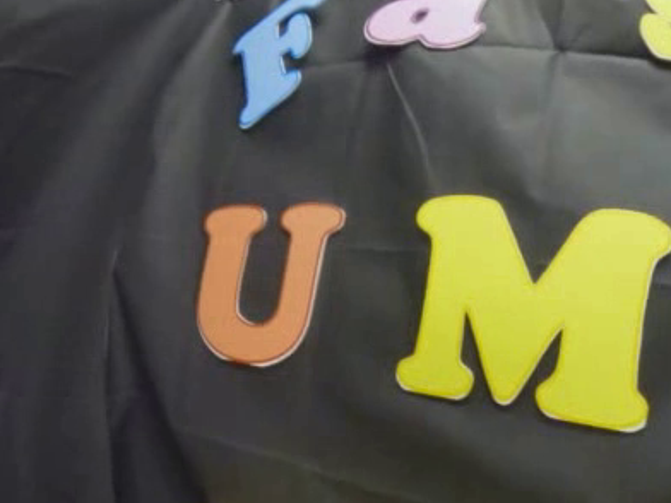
**Question:** Tell me the distance between the camera and the spot at pixel 266,98. In millimeters, please.
**Answer:** 1141 millimeters

**Question:** dist the spot at pixel 601,136 to the spot at pixel 351,445 (millimeters)?
**Answer:** 668 millimeters

**Question:** camera to the spot at pixel 165,486 distance pls
In millimeters, please.
**Answer:** 1037 millimeters

**Question:** Depth-wise, how much farther is the spot at pixel 158,450 than the spot at pixel 351,445 (millimeters)?
**Answer:** 272 millimeters

**Question:** How much distance separates the camera from the spot at pixel 601,136 (millimeters)?
**Answer:** 736 millimeters

**Question:** Please give distance of the spot at pixel 266,98 from the spot at pixel 454,213. In millimeters, please.
**Answer:** 575 millimeters

**Question:** Say whether the spot at pixel 454,213 is located less than 1100 millimeters from the camera that shot this. Reply YES or NO.
**Answer:** YES

**Question:** Determine the distance from the spot at pixel 545,401 to the spot at pixel 165,486. In millimeters, please.
**Answer:** 843 millimeters

